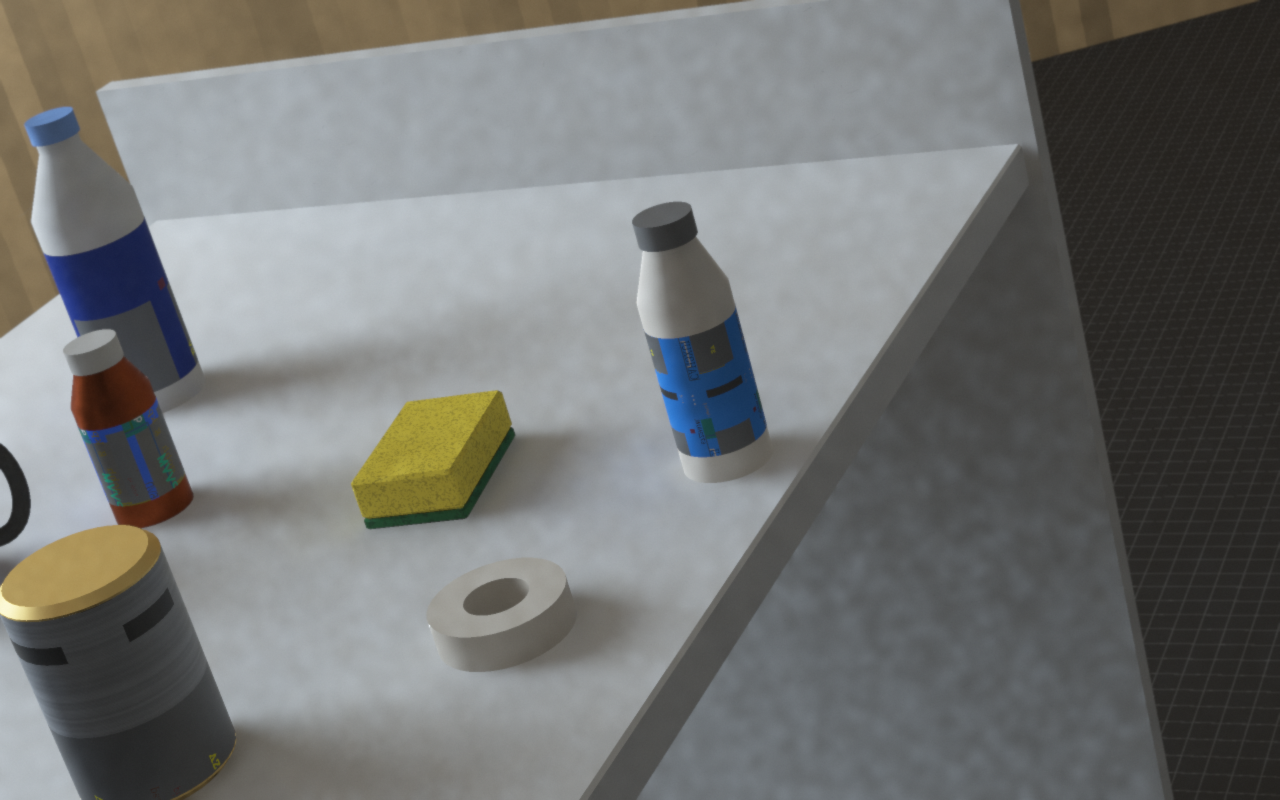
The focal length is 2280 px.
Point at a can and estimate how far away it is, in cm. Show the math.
Location: (117, 666)
Edge pixels: (38, 702), (197, 638)
Apparent size = sqrt((197 - 38)**2 + (702 - 638)**2) = 171 px
Actual size ~ 7.2 cm
Depth = focal length * actual size / apparent size = 2280 * 7.2 / 171 = 96.0 cm
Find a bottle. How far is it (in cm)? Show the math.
Location: (125, 433)
Edge pixels: (85, 334), (161, 522)
Apparent size = sqrt((161 - 85)**2 + (522 - 334)**2) = 203 px
Actual size ~ 11.3 cm
Depth = focal length * actual size / apparent size = 2280 * 11.3 / 203 = 126.9 cm
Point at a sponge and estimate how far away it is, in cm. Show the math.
Location: (434, 460)
Edge pixels: (360, 469), (505, 451)
Apparent size = sqrt((505 - 360)**2 + (469 - 451)**2) = 146 px
Actual size ~ 8.2 cm
Depth = focal length * actual size / apparent size = 2280 * 8.2 / 146 = 128.1 cm
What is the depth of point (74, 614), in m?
0.958
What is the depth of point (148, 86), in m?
1.719
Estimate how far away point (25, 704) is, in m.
1.124
